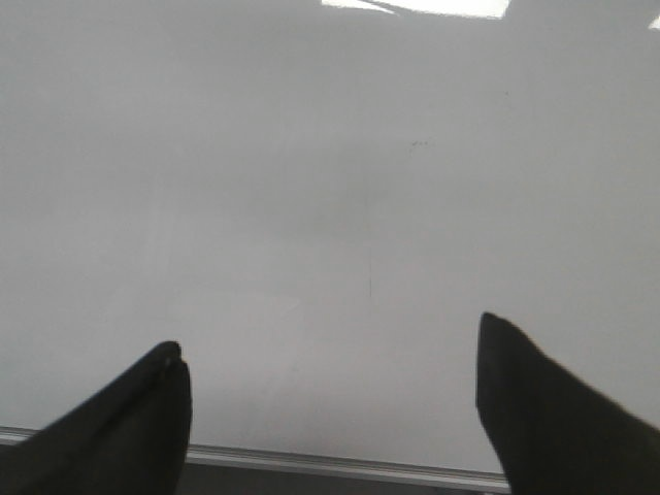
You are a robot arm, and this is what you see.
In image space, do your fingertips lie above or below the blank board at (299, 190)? Below
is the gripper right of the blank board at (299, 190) Yes
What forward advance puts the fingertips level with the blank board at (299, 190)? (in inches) 7.9 in
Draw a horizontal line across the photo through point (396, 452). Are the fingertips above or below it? Above
